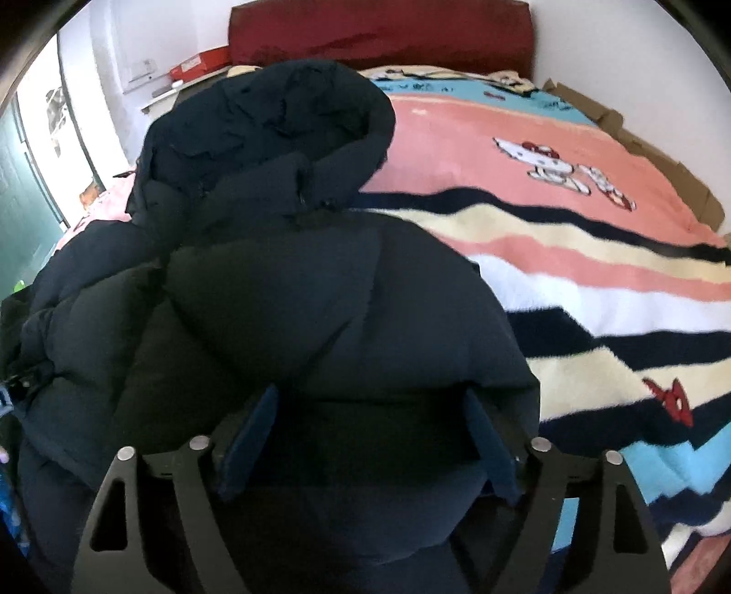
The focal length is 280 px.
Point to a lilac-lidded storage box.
I can't find the lilac-lidded storage box in this picture.

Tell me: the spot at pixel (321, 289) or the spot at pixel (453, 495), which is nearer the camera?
the spot at pixel (453, 495)

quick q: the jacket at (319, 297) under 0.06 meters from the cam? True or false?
false

